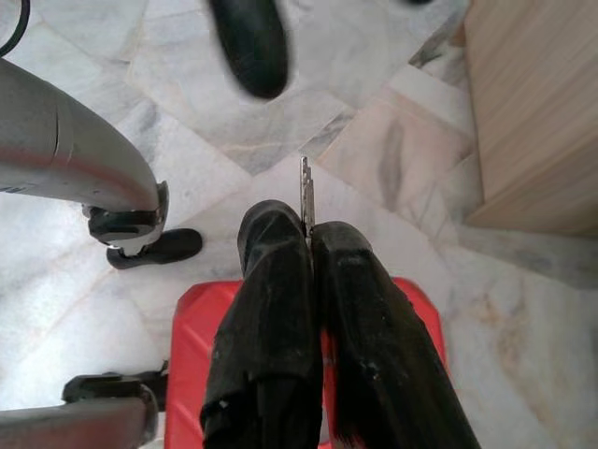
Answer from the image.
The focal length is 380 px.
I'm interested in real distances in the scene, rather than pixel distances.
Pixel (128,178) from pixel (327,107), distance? approximately 65.2 cm
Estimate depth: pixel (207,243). approximately 80.3 cm
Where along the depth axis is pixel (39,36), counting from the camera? approximately 96.9 cm
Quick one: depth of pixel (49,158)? approximately 30.2 cm
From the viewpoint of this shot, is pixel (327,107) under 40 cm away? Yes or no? no
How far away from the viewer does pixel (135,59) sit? approximately 96.3 cm
